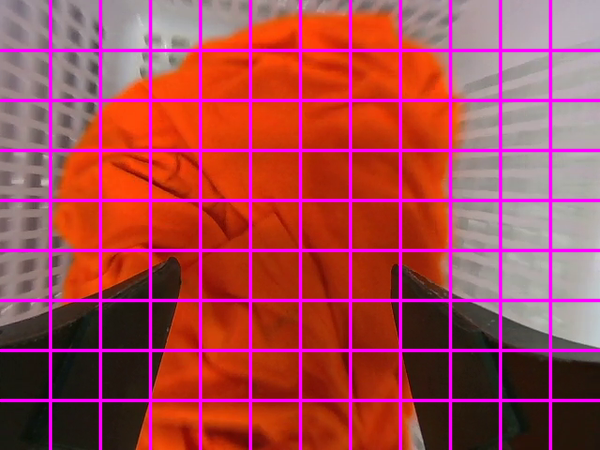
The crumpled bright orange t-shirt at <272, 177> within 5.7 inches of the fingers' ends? yes
